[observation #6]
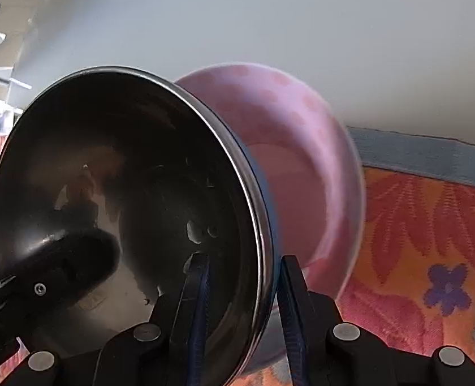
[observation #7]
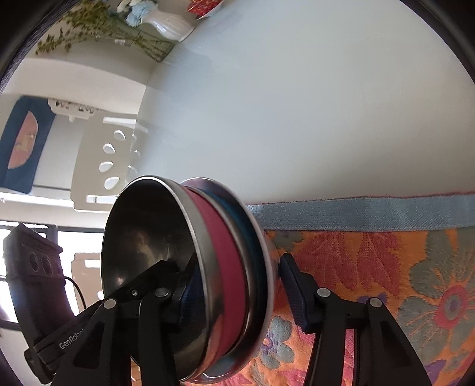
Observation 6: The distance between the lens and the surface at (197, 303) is 9.3 cm.
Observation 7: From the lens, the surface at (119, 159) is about 47.5 cm away.
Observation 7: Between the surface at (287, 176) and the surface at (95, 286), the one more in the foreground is the surface at (287, 176).
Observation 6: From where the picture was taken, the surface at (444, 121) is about 16.4 cm away.
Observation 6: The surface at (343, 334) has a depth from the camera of 7.7 cm.
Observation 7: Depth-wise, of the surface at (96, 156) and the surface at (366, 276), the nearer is the surface at (366, 276).
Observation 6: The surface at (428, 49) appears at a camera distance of 17.3 cm.
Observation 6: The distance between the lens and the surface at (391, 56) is 18.5 cm.
